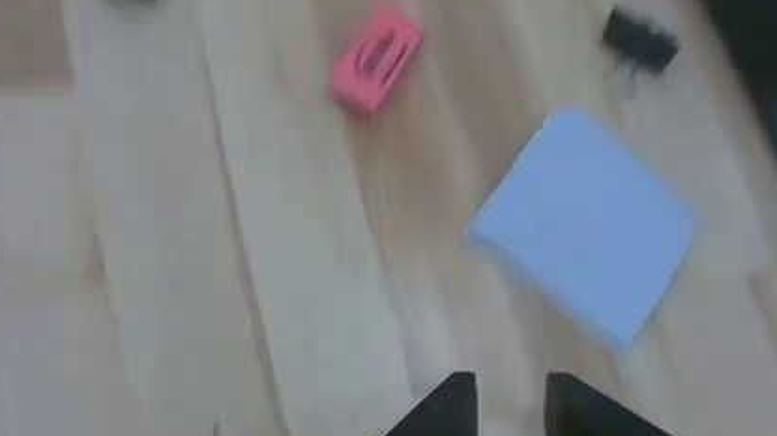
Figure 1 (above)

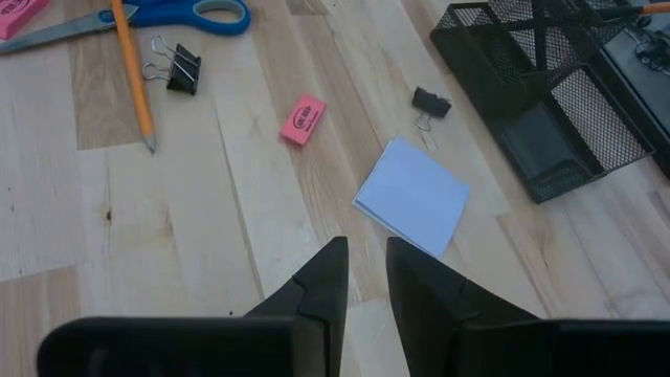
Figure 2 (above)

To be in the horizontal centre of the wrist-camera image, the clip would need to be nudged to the right.
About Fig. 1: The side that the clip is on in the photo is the right.
